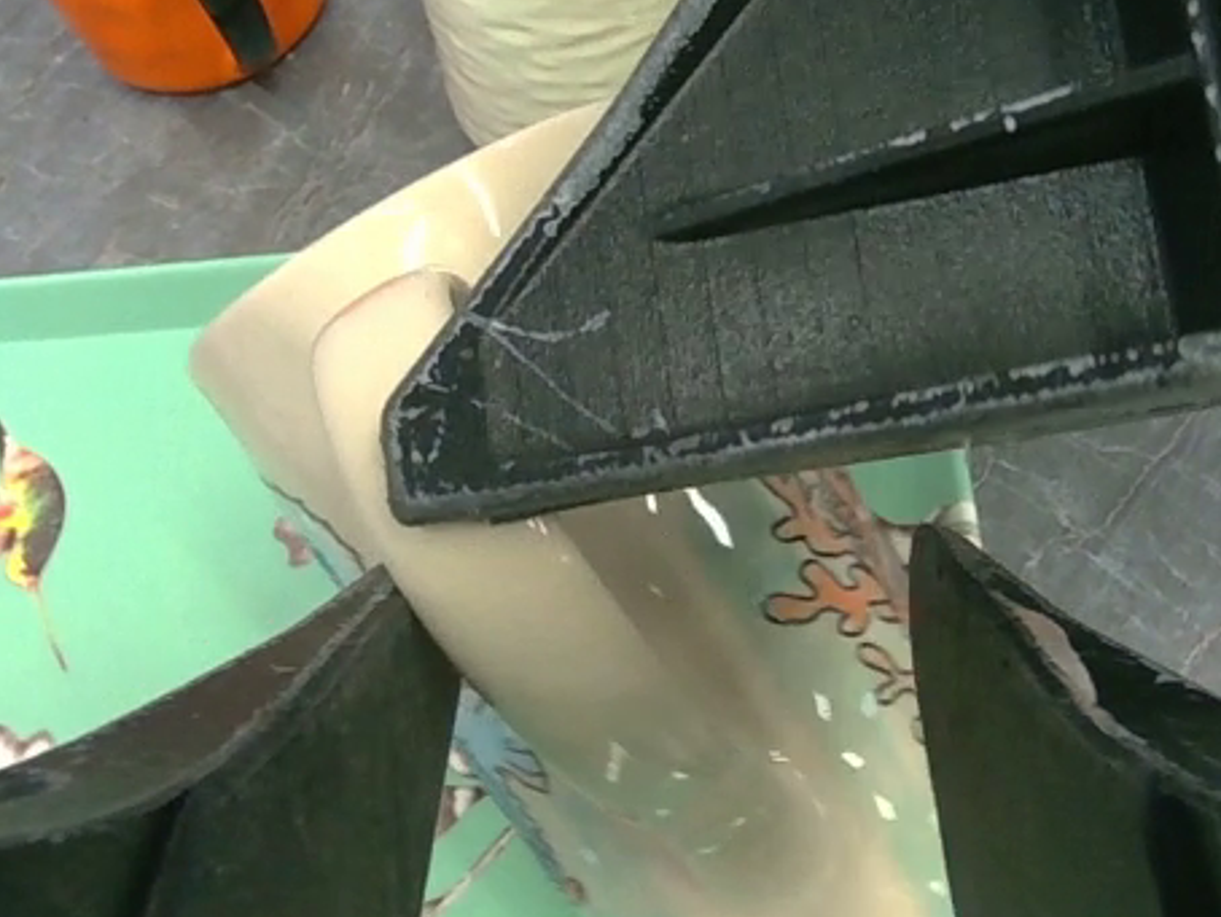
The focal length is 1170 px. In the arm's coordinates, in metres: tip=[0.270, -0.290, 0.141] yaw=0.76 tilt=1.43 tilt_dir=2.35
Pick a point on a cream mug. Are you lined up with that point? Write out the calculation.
Cream mug: at (695, 756)
Spot straight below the gripper: (686, 557)
Offset right in the image ~ 0.002 m
Offset up in the image ~ -0.027 m
Image right, in the arm's axes = (cos(yaw), sin(yaw)) = (cos(0.76), sin(0.76)) = (0.725, 0.689)
Image up, in the arm's axes = (-sin(yaw), cos(yaw)) = (-0.689, 0.725)
Move = offset right * image right + offset up * image up = 0.002 * (0.725, 0.689) + (-0.027) * (-0.689, 0.725) = (0.020, -0.018) m
New position = tip + move = (0.270, -0.290) + (0.020, -0.018) = (0.290, -0.308) m
Length of the move = sqrt(0.020**2 + (-0.018)**2) = 0.027 m
Lined up (within 0.02 m)? 0.027 >= 0.02, so no
